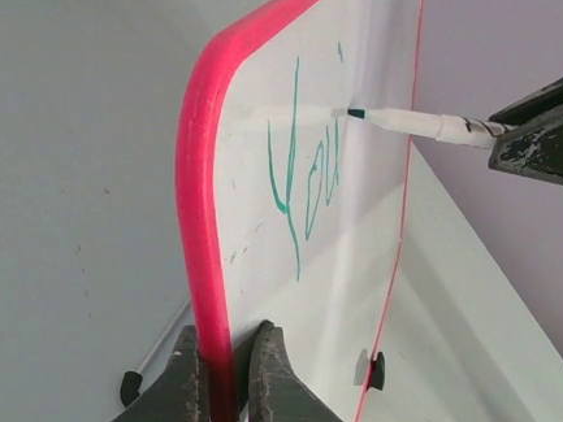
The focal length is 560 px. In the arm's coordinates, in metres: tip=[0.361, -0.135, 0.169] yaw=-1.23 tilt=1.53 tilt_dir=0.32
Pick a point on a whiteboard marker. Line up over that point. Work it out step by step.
Whiteboard marker: pixel (453, 129)
Spot straight below the gripper: (234, 340)
Offset right in the image: about 0.069 m
Offset up in the image: about 0.095 m
Image right, in the arm's axes = (cos(yaw), sin(yaw)) = (cos(-1.23), sin(-1.23)) = (0.334, -0.942)
Image up, in the arm's axes = (-sin(yaw), cos(yaw)) = (0.942, 0.334)
Move = offset right * image right + offset up * image up = 0.069 * (0.334, -0.942) + 0.095 * (0.942, 0.334) = (0.113, -0.033) m
New position = tip + move = (0.361, -0.135) + (0.113, -0.033) = (0.474, -0.168) m
Distance to move = sqrt(0.113^2 + (-0.033)^2) = 0.118 m
Lined up already (within 0.02 m)? 0.118 >= 0.02, so no
